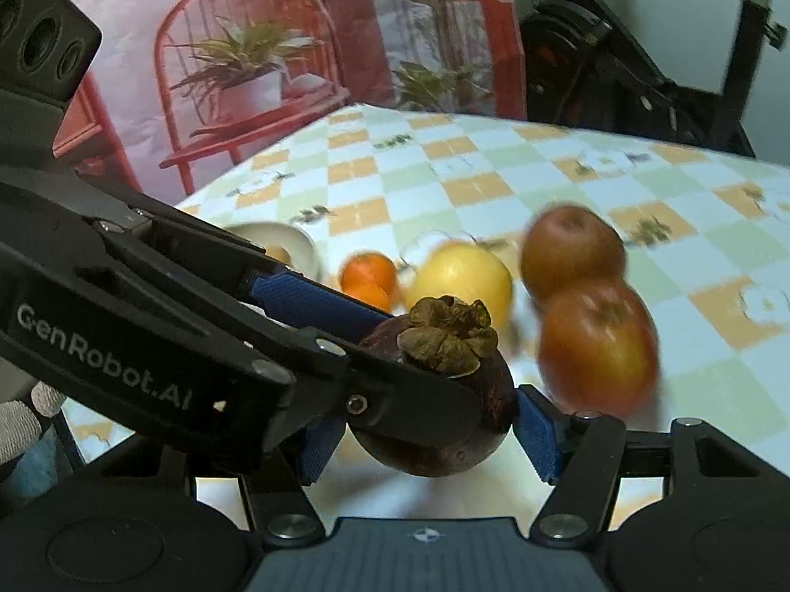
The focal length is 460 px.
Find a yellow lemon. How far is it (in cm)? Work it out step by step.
Position in the image: (465, 272)
Edges: (417, 271), (512, 293)
Apparent size = sqrt((512 - 417)^2 + (293 - 271)^2) = 98 px
Physical size: about 5.0 cm
Depth = focal length * physical size / apparent size = 460 * 5.0 / 98 = 23.5 cm
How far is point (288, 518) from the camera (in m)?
0.057
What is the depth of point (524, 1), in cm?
127.7
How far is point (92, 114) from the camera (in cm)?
72.1
